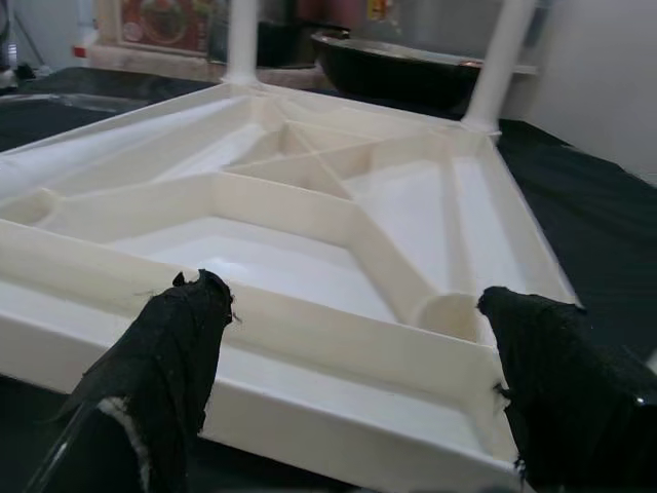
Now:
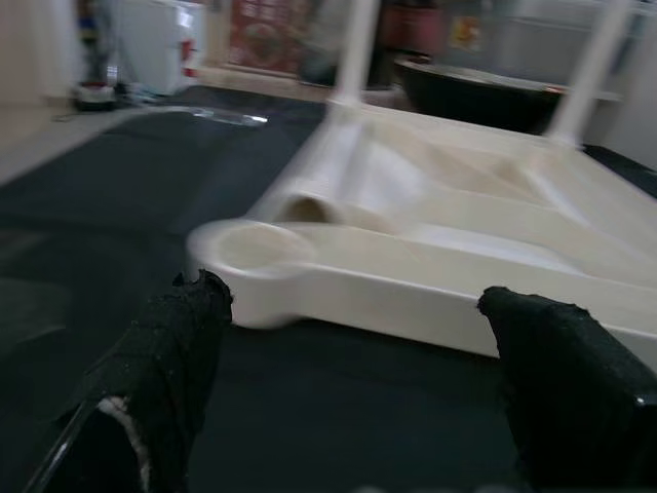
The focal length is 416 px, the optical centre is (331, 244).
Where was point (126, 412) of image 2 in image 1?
on the gripper
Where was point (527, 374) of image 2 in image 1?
on the gripper
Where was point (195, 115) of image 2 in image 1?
[58, 103]
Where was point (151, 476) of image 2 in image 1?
on the gripper
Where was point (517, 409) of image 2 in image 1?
on the gripper
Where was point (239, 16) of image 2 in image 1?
out of view
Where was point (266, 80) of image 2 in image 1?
[171, 60]
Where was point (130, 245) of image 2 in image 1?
out of view
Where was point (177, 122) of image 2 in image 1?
[32, 112]
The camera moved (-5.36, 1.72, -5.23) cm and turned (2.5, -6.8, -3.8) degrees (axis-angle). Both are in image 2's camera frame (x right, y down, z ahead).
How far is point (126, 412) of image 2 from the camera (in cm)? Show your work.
Match in image 1: it moves with the camera, so can't triangulate
Depth ≈ 5.7 cm
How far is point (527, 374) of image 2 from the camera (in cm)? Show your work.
Match in image 1: it moves with the camera, so can't triangulate
Depth ≈ 8.3 cm
